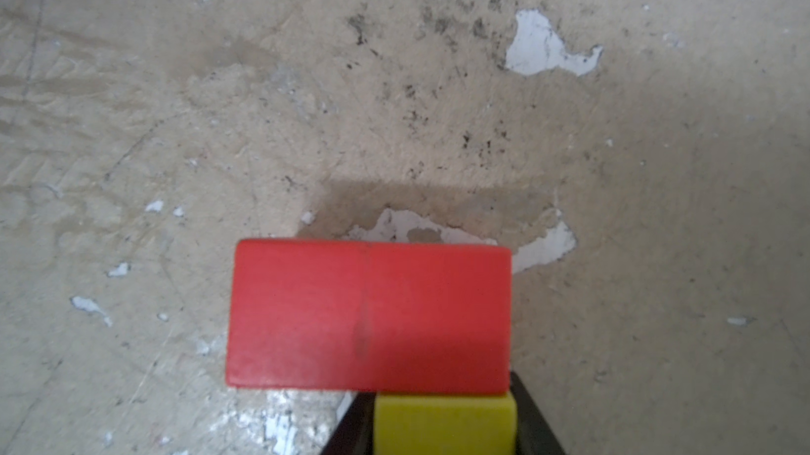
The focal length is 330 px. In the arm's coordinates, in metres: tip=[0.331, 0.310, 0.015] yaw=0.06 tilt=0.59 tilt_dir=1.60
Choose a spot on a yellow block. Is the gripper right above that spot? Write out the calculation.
Yellow block: at (444, 448)
Where the gripper would land: (438, 393)
Offset right in the picture ≈ 0.001 m
Offset up in the picture ≈ -0.001 m
Picture right, in the arm's axes = (cos(yaw), sin(yaw)) = (cos(0.06), sin(0.06)) = (0.998, 0.060)
Picture up, in the arm's axes = (-sin(yaw), cos(yaw)) = (-0.060, 0.998)
Move = offset right × picture right + offset up × picture up = 0.001 × (0.998, 0.060) + (-0.001) × (-0.060, 0.998) = (0.001, -0.001) m
Target = tip + move = (0.331, 0.310) + (0.001, -0.001) = (0.332, 0.309) m
Distance to move = √(0.001² + (-0.001)²) = 0.001 m
Lined up (within 0.02 m)? 0.001 < 0.02, so yes
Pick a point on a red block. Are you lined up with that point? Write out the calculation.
Red block: at (369, 317)
Where the gripper would land: (438, 393)
Offset right in the picture ≈ -0.016 m
Offset up in the picture ≈ 0.024 m
Picture right, in the arm's axes = (cos(yaw), sin(yaw)) = (cos(0.06), sin(0.06)) = (0.998, 0.060)
Picture up, in the arm's axes = (-sin(yaw), cos(yaw)) = (-0.060, 0.998)
Move = offset right × picture right + offset up × picture up = -0.016 × (0.998, 0.060) + 0.024 × (-0.060, 0.998) = (-0.017, 0.023) m
Target = tip + move = (0.331, 0.310) + (-0.017, 0.023) = (0.314, 0.333) m
Distance to move = √((-0.017)² + 0.023²) = 0.029 m
Lined up (within 0.02 m)? 0.029 ≥ 0.02, so no
